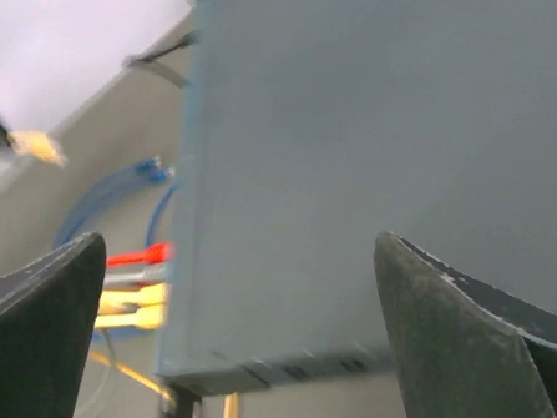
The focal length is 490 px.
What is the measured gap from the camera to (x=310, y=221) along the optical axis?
255 mm

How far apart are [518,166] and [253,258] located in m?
0.135

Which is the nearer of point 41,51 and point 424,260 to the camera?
point 424,260

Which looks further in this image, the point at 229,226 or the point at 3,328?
the point at 229,226

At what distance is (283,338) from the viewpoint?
0.226 m

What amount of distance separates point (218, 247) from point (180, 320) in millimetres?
43

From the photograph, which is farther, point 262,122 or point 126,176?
point 126,176

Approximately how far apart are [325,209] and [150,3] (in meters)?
0.879

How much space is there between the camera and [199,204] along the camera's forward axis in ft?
0.942

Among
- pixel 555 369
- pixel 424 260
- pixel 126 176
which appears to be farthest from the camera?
pixel 126 176

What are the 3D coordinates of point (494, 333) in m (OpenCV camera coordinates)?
(0.035, 0.020, 0.083)

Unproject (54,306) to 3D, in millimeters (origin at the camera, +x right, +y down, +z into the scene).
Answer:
(-50, 22, 108)

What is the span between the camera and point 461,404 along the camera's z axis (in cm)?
9.4

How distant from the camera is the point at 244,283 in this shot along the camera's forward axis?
24.8cm

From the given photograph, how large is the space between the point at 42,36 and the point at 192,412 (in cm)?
82.4

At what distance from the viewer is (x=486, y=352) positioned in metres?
0.084

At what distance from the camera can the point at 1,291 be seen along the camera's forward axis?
9.5 centimetres

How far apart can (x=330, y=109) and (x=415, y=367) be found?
0.200m

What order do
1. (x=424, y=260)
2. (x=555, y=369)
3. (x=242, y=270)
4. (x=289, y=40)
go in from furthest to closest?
(x=289, y=40) → (x=242, y=270) → (x=424, y=260) → (x=555, y=369)

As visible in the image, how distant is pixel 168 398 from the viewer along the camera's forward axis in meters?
0.237

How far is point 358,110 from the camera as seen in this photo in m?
0.285

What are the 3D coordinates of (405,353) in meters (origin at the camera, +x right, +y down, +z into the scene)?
(0.031, 0.036, 0.125)

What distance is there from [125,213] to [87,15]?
435mm
